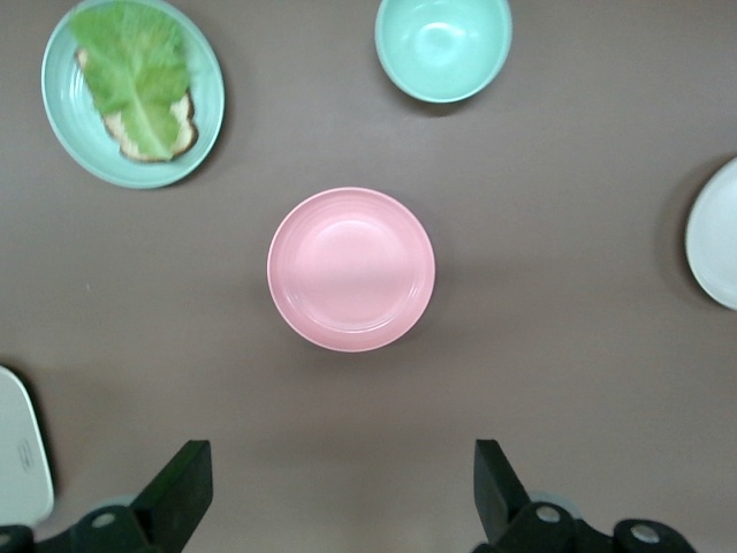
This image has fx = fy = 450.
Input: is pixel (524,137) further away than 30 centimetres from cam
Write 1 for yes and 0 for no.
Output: 1
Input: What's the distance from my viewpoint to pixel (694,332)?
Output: roughly 56.4 centimetres
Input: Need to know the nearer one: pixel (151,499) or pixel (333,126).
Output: pixel (151,499)
